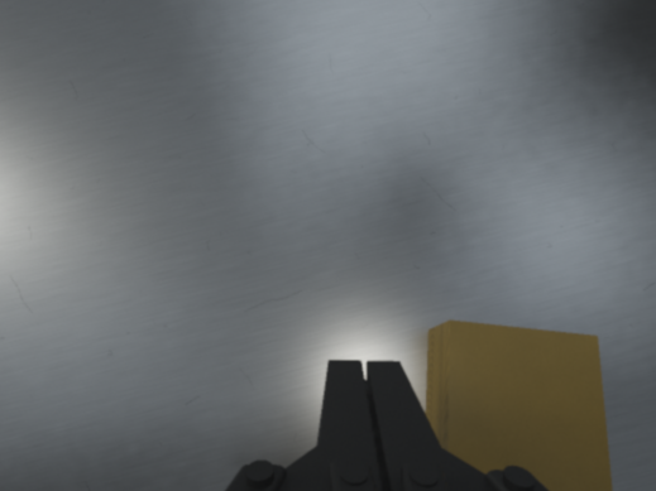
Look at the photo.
> What's the range from the camera to the block located at (525, 409)? In mm, please. Number only.
110
> How far is pixel (86, 343) from the block located at (525, 409)? In mm, please. Number only.
153
> Let me know the depth of pixel (168, 6). In mm, please. Number only.
201
> What's the depth of pixel (655, 212) in this frame? In mm, please. Number only.
158
> Answer this for the image: pixel (25, 163) closer to the camera than pixel (86, 343)? Yes or no?
no
> Pixel (245, 205) — depth? In mm, please. Number only.
166
> distance from camera to pixel (290, 338)? In mm, please. Number only.
150
> How far off is pixel (199, 63) from whoever took this picture? In mm, please. Number only.
189
